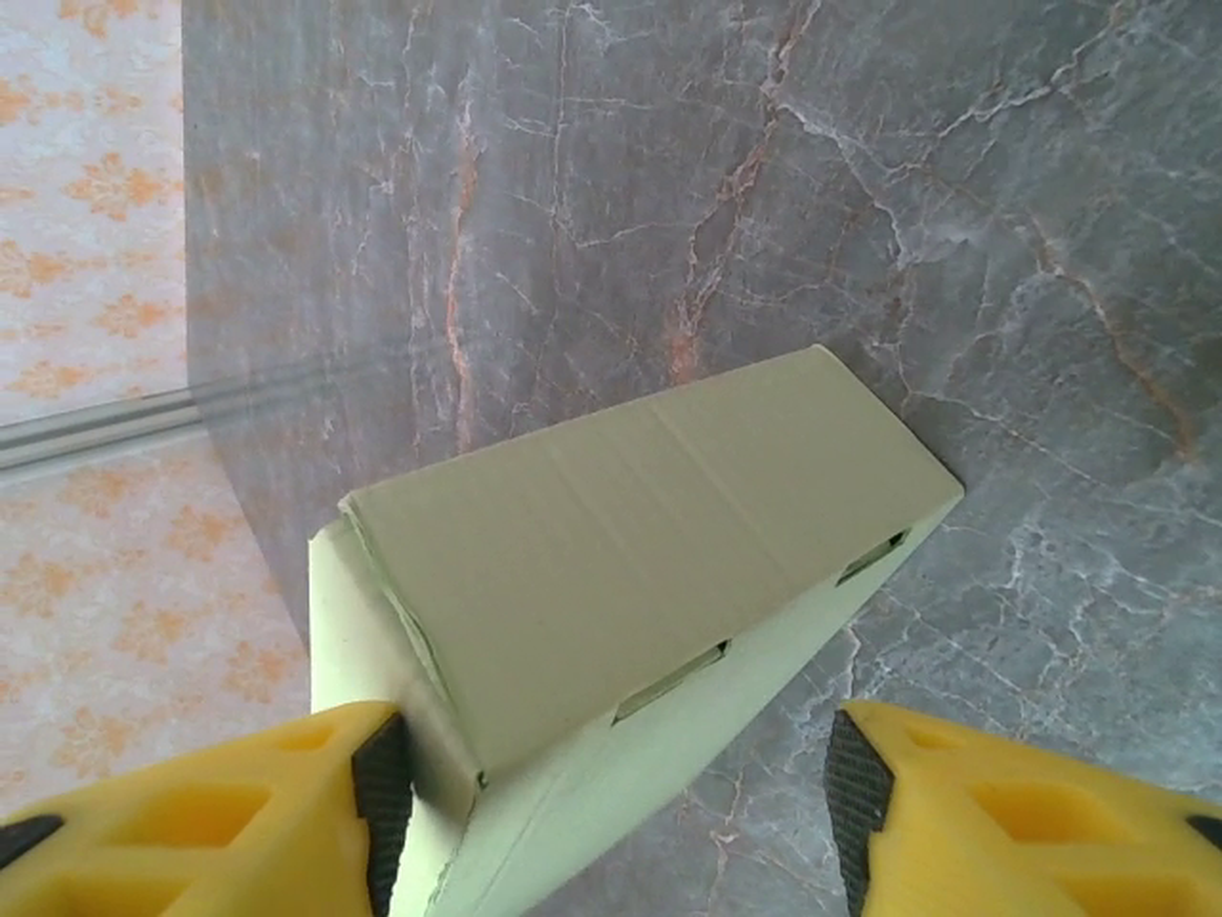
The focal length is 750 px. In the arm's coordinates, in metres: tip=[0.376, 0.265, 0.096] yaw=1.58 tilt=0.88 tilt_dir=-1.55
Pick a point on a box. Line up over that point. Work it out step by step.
Box: pixel (631, 554)
Going straight down, the gripper lands at: (621, 733)
Offset right in the image ≈ -0.013 m
Offset up in the image ≈ 0.015 m
Image right, in the arm's axes = (cos(yaw), sin(yaw)) = (cos(1.58), sin(1.58)) = (-0.009, 1.000)
Image up, in the arm's axes = (-sin(yaw), cos(yaw)) = (-1.000, -0.009)
Move = offset right · image right + offset up · image up = -0.013 · (-0.009, 1.000) + 0.015 · (-1.000, -0.009) = (-0.015, -0.013) m
New position = tip + move = (0.376, 0.265) + (-0.015, -0.013) = (0.361, 0.252) m
Length of the move = √((-0.015)² + (-0.013)²) = 0.01985 m
Lined up before the move (within 0.02 m)? 0.01985 < 0.02, so yes
